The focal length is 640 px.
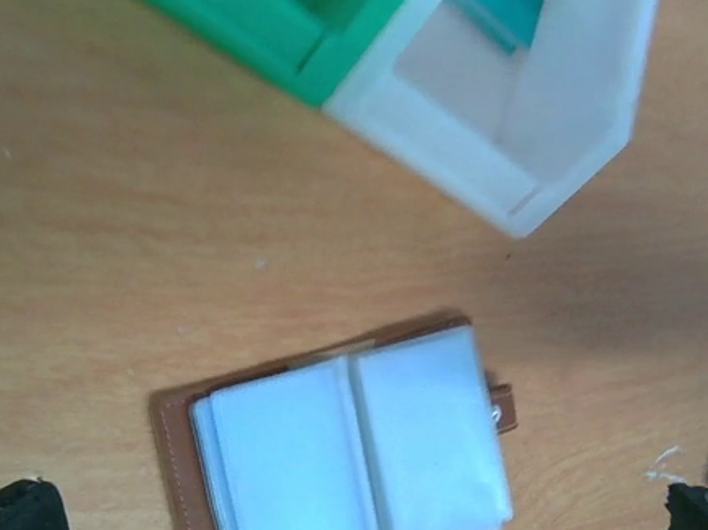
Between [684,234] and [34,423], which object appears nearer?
[34,423]

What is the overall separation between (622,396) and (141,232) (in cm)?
29.7

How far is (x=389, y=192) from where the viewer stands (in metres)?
0.305

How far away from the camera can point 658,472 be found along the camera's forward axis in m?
0.393

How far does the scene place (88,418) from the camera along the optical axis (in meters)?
0.221

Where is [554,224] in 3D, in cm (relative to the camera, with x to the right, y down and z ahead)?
(11.6, -2.3, 36.6)

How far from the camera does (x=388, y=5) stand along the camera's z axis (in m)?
0.231

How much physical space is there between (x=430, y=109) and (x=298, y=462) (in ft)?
0.503

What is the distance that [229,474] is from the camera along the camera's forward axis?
0.776 feet

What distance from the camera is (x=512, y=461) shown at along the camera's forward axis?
327mm

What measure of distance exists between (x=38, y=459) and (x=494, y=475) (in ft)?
0.621

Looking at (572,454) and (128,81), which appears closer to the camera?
(128,81)

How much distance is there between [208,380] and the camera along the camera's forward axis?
0.246 metres

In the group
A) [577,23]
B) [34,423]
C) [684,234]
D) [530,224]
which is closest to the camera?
[34,423]

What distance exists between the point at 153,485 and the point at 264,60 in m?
0.164

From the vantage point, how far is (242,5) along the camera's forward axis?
0.755 feet

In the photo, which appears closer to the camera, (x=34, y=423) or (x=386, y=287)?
(x=34, y=423)

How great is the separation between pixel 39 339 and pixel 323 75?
0.140 meters

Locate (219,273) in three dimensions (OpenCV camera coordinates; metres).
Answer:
(-0.054, 0.003, 0.254)

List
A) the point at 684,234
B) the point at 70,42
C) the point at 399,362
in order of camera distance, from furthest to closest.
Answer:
the point at 684,234 → the point at 399,362 → the point at 70,42

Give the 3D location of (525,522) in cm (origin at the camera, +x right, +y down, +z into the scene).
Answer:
(9.1, 13.6, 32.7)

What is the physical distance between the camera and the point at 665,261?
421mm

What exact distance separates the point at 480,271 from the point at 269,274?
0.392 feet
